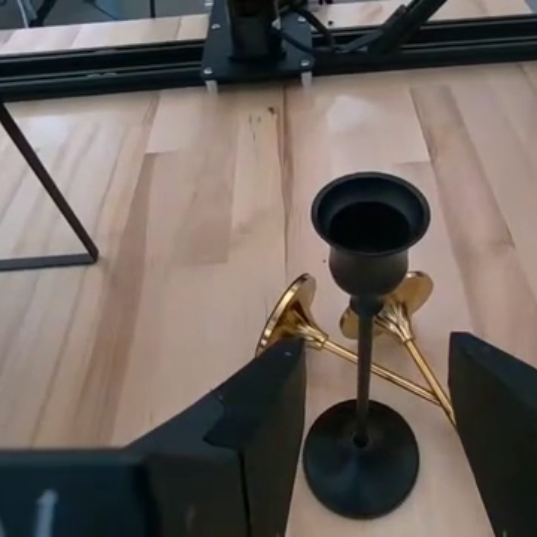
Prompt: how much the gripper must go left-right, up-down and front-back for touching the black candle stick holder at (x=370, y=208)? [cm] Round it. Answer in a sentence.
Response: For the jaws to reach the black candle stick holder at (x=370, y=208), they need to travel 0 centimeters left, 3 centimeters up and 4 centimeters forward.

Prompt: Where is the gold holder at (x=291, y=321) left-right relative to the gripper fingers, and how far? [cm] Round it. Answer in a sentence.
Response: Relative to the jaws, the side-to-side position of the gold holder at (x=291, y=321) is 4 centimeters left.

Prompt: is the gold stem at (x=330, y=345) more right than the gripper fingers
Response: Nope

Prompt: Estimate how much forward motion is left before the fingertips come level with the gold stem at (x=330, y=345). [cm] Round it. Answer in a sentence.
Response: The gold stem at (x=330, y=345) lies ahead of the gripper tips, along the gripper axis, by 17 centimeters.

Prompt: How far does the hand need to go straight ahead to be even with the gold holder at (x=291, y=321)? [cm] Round it. Answer in a sentence.
Response: In the pointing direction, the distance still to close between the jaws and the gold holder at (x=291, y=321) is 17 centimeters.

